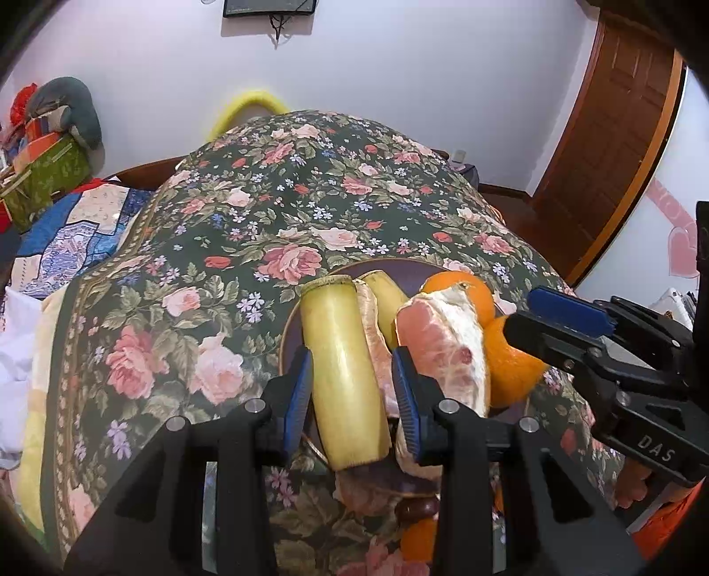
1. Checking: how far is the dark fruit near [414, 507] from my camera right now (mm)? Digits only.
117
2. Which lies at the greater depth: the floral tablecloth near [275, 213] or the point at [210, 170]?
point at [210, 170]
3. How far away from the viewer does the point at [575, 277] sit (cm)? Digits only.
105.1
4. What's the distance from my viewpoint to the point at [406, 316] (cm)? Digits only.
16.6
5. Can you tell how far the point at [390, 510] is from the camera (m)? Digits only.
0.125
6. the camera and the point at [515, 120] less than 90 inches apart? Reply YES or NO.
YES
